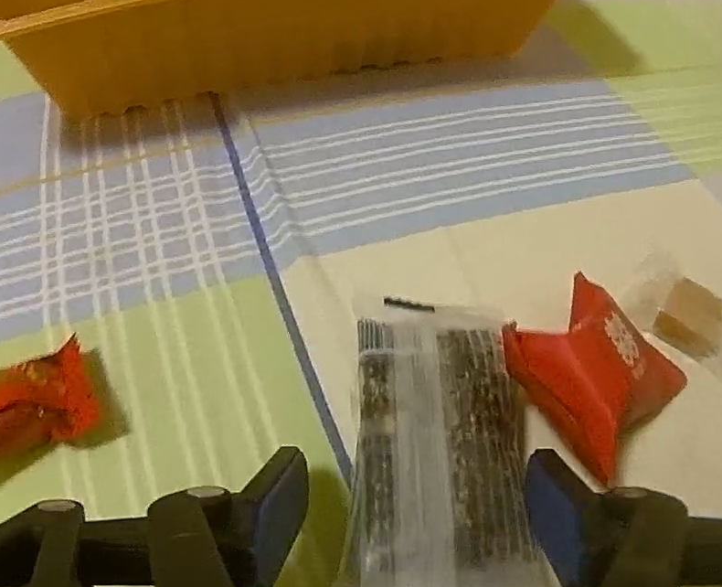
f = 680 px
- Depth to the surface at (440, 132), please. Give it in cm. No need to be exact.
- Around 27cm.
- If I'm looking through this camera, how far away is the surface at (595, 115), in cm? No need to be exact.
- Around 28cm.
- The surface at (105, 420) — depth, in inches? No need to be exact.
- Around 7in.
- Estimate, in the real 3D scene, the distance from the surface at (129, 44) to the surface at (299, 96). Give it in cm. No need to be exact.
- Around 8cm.
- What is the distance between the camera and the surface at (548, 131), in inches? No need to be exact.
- Around 11in.
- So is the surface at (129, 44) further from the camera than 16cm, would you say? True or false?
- True.
